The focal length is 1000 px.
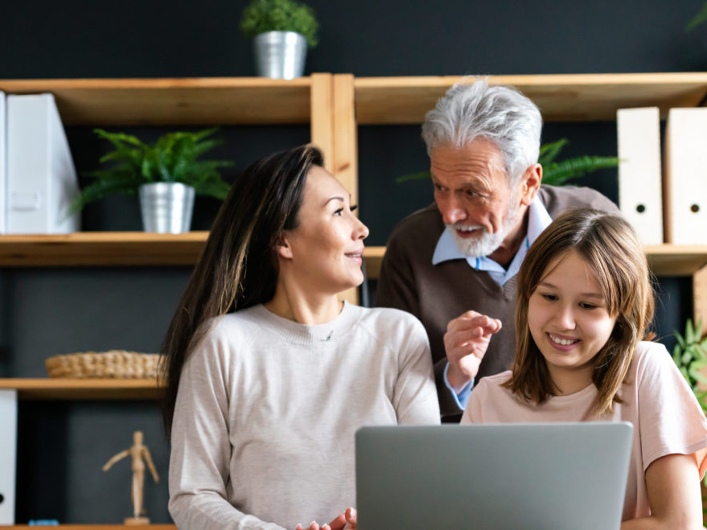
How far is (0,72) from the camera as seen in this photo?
3227 millimetres

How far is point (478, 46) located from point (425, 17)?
0.20 meters

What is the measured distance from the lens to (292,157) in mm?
1783

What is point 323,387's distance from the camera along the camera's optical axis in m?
1.67

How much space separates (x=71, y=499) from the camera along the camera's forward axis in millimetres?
3077

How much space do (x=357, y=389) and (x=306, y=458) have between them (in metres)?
0.15

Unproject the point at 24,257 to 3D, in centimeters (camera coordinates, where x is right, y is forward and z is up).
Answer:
(-98, 302, 2)

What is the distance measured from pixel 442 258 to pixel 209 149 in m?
1.36

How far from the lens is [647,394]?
1391mm

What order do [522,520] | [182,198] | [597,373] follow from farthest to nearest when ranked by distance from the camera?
[182,198] → [597,373] → [522,520]

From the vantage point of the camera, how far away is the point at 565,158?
3.07 meters

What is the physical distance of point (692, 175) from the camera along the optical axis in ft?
8.85

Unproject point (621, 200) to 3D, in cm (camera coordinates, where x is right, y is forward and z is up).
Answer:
(74, 271, 18)

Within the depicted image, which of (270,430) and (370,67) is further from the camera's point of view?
(370,67)

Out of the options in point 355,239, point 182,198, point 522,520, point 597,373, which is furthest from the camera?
point 182,198

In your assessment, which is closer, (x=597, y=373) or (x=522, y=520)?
(x=522, y=520)

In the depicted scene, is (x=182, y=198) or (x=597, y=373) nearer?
(x=597, y=373)

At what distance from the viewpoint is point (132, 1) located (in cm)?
324

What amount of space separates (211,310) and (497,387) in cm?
52

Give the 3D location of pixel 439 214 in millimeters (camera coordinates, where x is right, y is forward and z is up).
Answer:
(184, 2125, 108)

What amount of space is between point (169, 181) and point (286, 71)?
456mm

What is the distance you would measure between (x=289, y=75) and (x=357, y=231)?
47.4 inches

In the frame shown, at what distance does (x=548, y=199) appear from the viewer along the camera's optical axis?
6.92 feet
